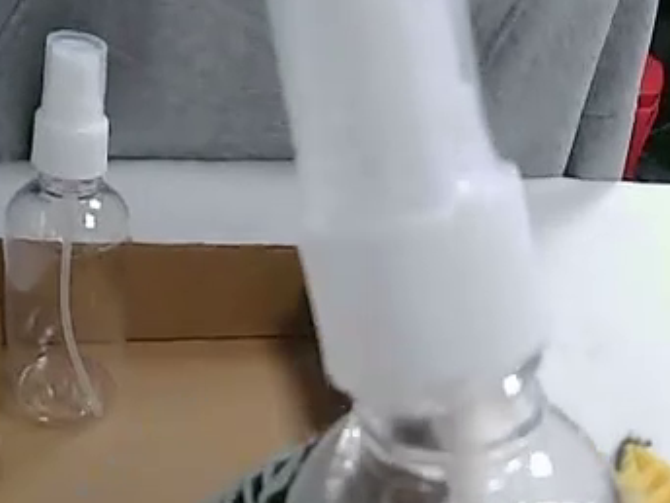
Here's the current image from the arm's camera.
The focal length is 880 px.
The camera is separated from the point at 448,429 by 8.4 centimeters.
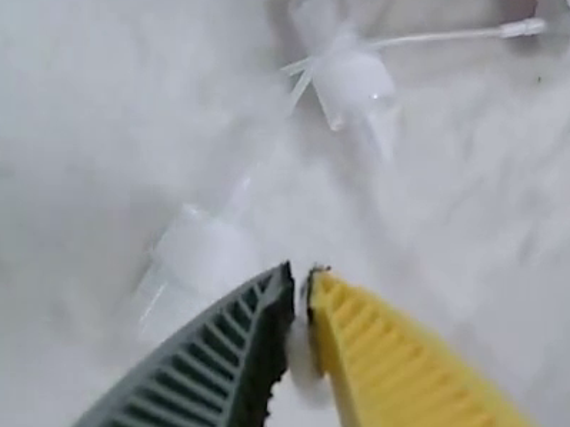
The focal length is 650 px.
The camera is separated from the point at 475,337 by 19.1 centimeters.
